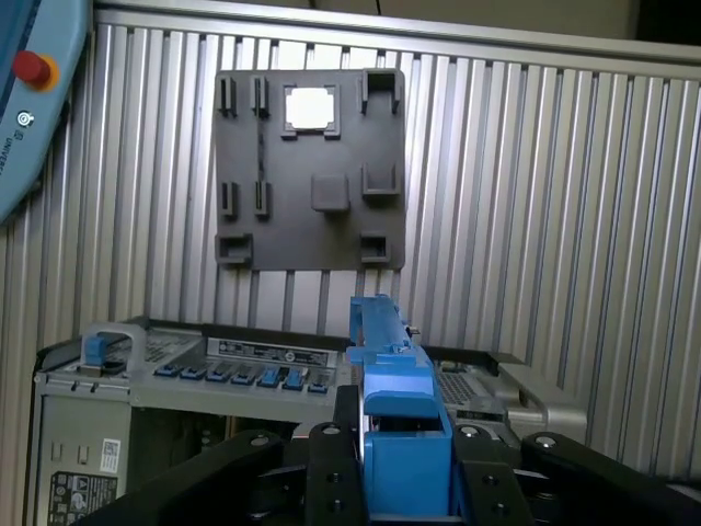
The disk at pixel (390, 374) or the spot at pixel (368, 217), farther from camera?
spot at pixel (368, 217)
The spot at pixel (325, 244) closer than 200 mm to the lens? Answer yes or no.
No.
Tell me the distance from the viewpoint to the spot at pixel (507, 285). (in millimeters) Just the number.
483
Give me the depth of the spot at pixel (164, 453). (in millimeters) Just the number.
398
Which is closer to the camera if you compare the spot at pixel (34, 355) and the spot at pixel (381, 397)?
spot at pixel (381, 397)
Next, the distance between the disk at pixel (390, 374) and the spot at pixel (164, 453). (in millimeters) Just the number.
360
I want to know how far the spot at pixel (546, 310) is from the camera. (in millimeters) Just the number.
483
